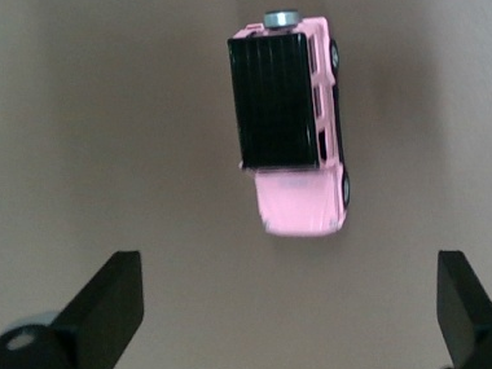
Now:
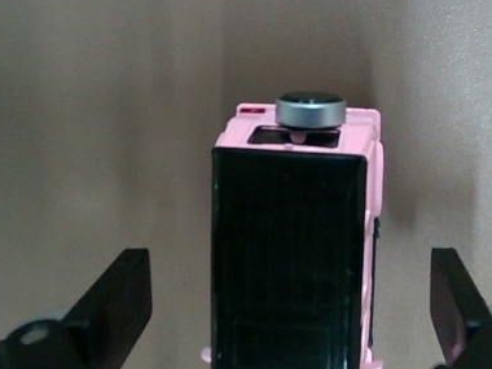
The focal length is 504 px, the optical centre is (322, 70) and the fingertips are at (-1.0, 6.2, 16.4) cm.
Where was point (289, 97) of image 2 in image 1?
[269, 12]
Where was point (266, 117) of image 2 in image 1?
[260, 28]
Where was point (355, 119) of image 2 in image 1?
[308, 21]
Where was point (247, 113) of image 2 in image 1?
[251, 28]
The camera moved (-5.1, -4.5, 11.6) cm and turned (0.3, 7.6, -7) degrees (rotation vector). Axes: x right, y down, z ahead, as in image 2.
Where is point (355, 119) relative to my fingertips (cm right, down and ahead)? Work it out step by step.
Match in image 1: (308, 21)
Lens distortion: small
Corrected for the turn = (308, 21) rotated by (-0.3, -7.6, 7) degrees = (247, 18)
Parallax in x = 247 - 355 = -108 px
Pixels from centre = 247 - 322 = -75 px
Depth = (focal length * move right - pixels from centre * move ahead) / parallax = (504 * (-5.1) - (-75) * 11.6) / (-108) = (-2570.4 - (-870)) / (-108) = -1700.4 / (-108) = 15.7 cm
Right of the camera = (x - centre x) * depth / focal length = (355 - 322) * 15.7 / 504 = 1.0 cm
Down from the camera = (y - centre y) * depth / focal length = (119 - 70) * 15.7 / 504 = 1.5 cm
Offset = (right, down, depth) - fingertips = (1.0, 1.5, 15.7) - (-1.0, 6.2, 16.4) = (2.0, -4.7, -0.7) cm
Between the fingers? no
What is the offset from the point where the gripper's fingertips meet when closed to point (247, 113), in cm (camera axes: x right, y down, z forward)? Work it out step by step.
Match in image 1: (251, 28)
Lens distortion: small
Corrected for the turn = (251, 28) rotated by (-0.3, -7.6, 7) degrees = (187, 17)
Parallax in y = 17 - 113 = -96 px
Pixels from centre = 17 - 70 = -53 px
Depth = (focal length * move down - pixels from centre * move ahead) / parallax = (504 * (-4.5) - (-53) * 11.6) / (-96) = (-2268 - (-614.8)) / (-96) = -1653.2 / (-96) = 17.2 cm
Right of the camera = (x - centre x) * depth / focal length = (247 - 322) * 17.2 / 504 = -2.6 cm
Down from the camera = (y - centre y) * depth / focal length = (113 - 70) * 17.2 / 504 = 1.5 cm
Offset = (right, down, depth) - fingertips = (-2.6, 1.5, 17.2) - (-1.0, 6.2, 16.4) = (-1.6, -4.7, 0.8) cm
Between the fingers? no
